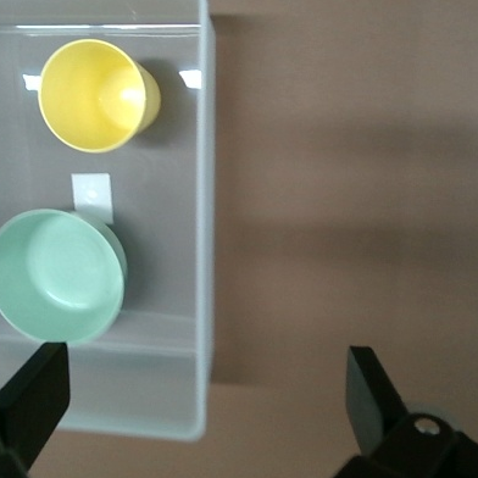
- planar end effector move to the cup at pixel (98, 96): 4.4 inches to the left, then 4.8 inches up
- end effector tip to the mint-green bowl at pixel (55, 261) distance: 12.6 inches
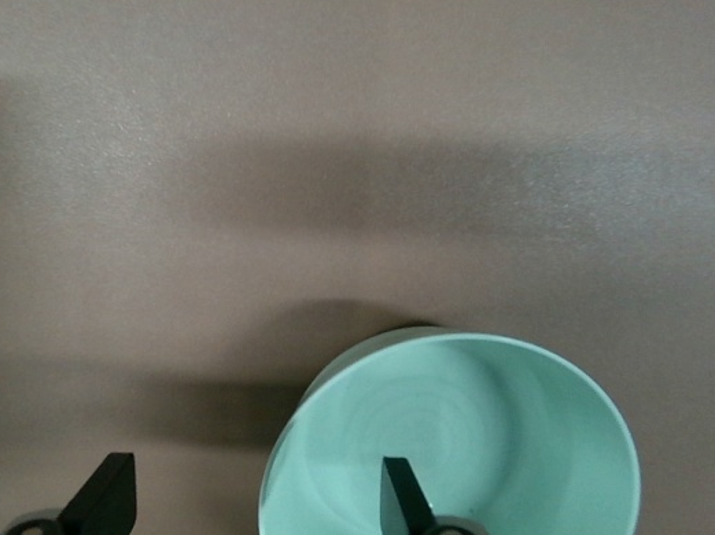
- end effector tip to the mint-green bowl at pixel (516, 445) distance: 4.2 inches
